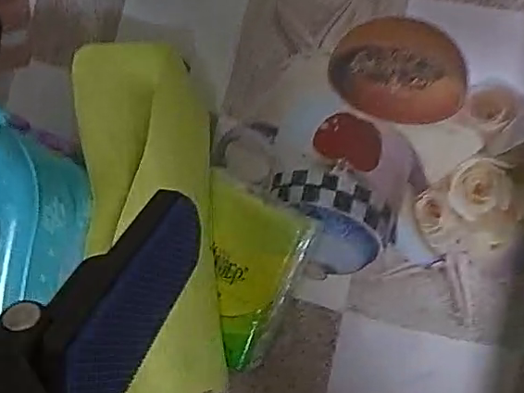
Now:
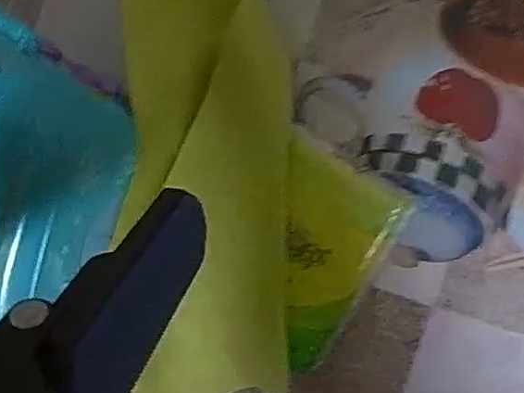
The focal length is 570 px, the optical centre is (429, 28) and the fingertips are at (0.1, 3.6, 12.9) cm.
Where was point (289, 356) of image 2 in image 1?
[226, 358]
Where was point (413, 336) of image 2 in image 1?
[330, 338]
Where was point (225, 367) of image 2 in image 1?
[180, 373]
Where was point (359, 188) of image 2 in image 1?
[269, 216]
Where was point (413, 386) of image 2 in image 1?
[335, 381]
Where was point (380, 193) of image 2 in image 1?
[286, 219]
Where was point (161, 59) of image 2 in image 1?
[106, 124]
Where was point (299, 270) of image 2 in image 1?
[226, 285]
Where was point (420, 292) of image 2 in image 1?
[331, 300]
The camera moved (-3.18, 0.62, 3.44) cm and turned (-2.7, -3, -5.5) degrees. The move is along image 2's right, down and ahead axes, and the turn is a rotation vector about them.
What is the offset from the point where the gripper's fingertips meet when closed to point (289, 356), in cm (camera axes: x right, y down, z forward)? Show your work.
Same point in image 1: (226, 358)
Lens distortion: too large to triangulate
Estimated depth ≈ 13.8 cm
Right of the camera ≈ -4.0 cm
Down from the camera ≈ 9.2 cm
From the fingertips = (right, down, depth) - fingertips = (-4.0, 9.2, 13.8) - (0.1, 3.6, 12.9) = (-4.1, 5.6, 0.9) cm
If I closed now, would that point be between the fingertips? no
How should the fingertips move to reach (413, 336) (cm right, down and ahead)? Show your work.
Same point in image 1: (330, 338)
Lens distortion: too large to triangulate
Estimated depth ≈ 15.8 cm
Right of the camera ≈ -0.5 cm
Down from the camera ≈ 9.5 cm
From the fingertips = (right, down, depth) - fingertips = (-0.5, 9.5, 15.8) - (0.1, 3.6, 12.9) = (-0.6, 5.9, 2.9) cm
If I closed now, would that point be between the fingertips? no
